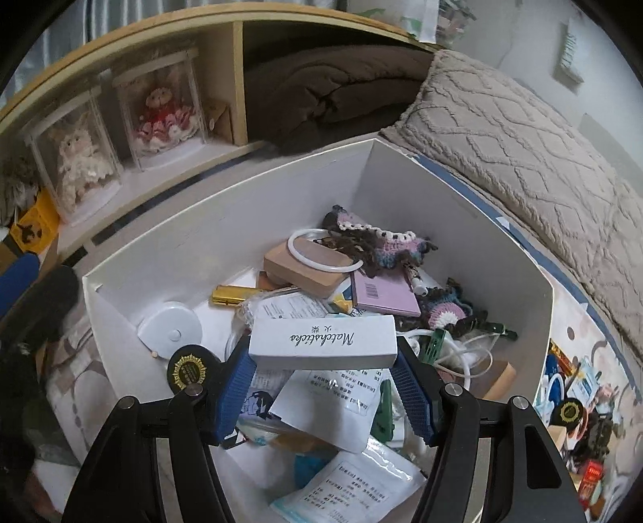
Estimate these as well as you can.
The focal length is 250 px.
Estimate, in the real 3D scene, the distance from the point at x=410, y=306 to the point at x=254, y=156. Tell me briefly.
Just about 39.6 cm.

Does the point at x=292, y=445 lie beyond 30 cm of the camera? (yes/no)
no

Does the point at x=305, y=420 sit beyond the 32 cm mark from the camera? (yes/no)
no

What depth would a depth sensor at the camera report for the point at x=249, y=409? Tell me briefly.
About 14.6 cm from the camera.

